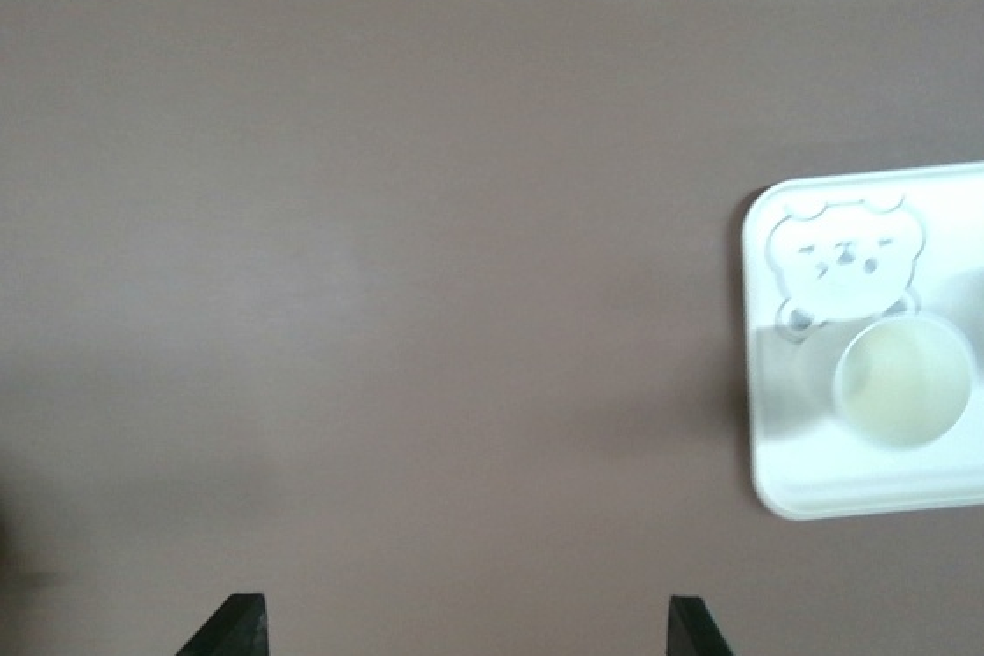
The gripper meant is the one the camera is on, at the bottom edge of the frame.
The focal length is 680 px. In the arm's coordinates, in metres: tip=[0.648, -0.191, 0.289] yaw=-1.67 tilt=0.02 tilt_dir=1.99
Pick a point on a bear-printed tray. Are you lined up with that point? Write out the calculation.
Bear-printed tray: pixel (951, 245)
Going straight down, the gripper lands at: (502, 424)
Gap right in the picture ≈ 0.295 m
Gap up in the picture ≈ 0.114 m
Picture right, in the arm's axes = (cos(yaw), sin(yaw)) = (cos(-1.67), sin(-1.67)) = (-0.099, -0.995)
Picture up, in the arm's axes = (-sin(yaw), cos(yaw)) = (0.995, -0.099)
Move = gap right * picture right + gap up * picture up = 0.295 * (-0.099, -0.995) + 0.114 * (0.995, -0.099) = (0.084, -0.305) m
Goal = tip + move = (0.648, -0.191) + (0.084, -0.305) = (0.732, -0.496) m
Distance to move = sqrt(0.084^2 + (-0.305)^2) = 0.316 m
Lined up (within 0.02 m)? 0.316 >= 0.02, so no
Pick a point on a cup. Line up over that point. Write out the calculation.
Cup: pixel (893, 375)
Going straight down, the gripper lands at: (502, 424)
Gap right in the picture ≈ 0.260 m
Gap up in the picture ≈ 0.030 m
Picture right, in the arm's axes = (cos(yaw), sin(yaw)) = (cos(-1.67), sin(-1.67)) = (-0.099, -0.995)
Picture up, in the arm's axes = (-sin(yaw), cos(yaw)) = (0.995, -0.099)
Move = gap right * picture right + gap up * picture up = 0.260 * (-0.099, -0.995) + 0.030 * (0.995, -0.099) = (0.004, -0.262) m
Goal = tip + move = (0.648, -0.191) + (0.004, -0.262) = (0.652, -0.453) m
Distance to move = sqrt(0.004^2 + (-0.262)^2) = 0.262 m
Lined up before moving (within 0.02 m)? 0.262 >= 0.02, so no
